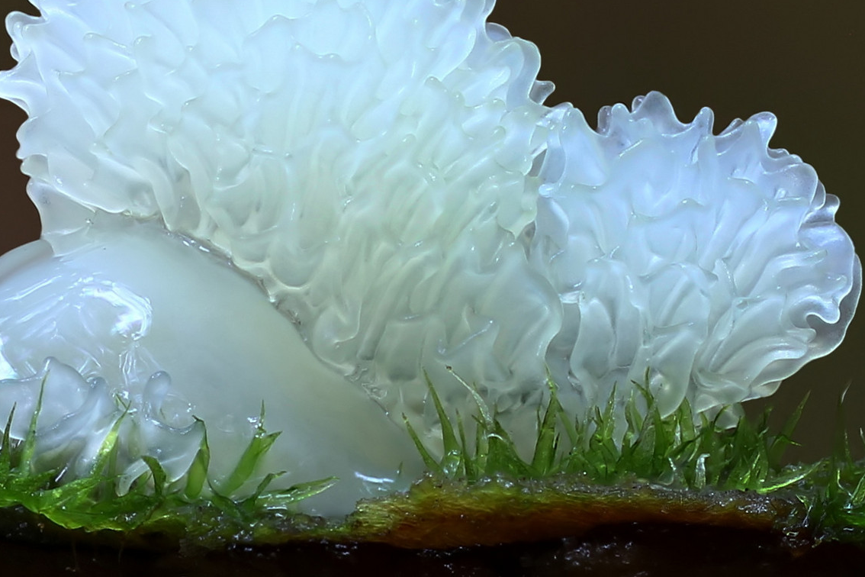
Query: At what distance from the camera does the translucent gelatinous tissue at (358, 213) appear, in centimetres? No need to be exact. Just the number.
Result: 5
